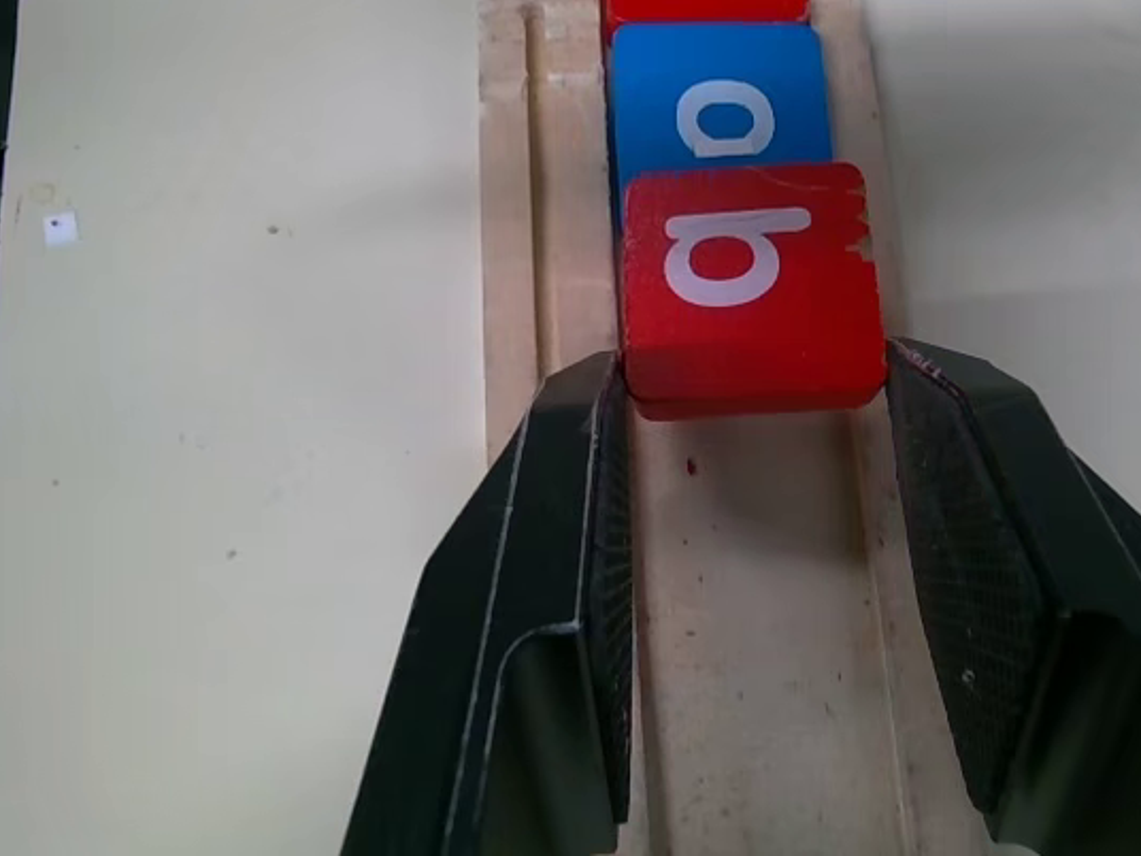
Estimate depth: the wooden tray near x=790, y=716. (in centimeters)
10.8
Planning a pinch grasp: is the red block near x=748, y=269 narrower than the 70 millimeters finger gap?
Yes.
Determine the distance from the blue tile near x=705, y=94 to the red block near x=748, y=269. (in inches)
1.6
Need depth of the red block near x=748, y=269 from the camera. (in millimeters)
100
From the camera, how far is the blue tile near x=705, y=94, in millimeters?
128
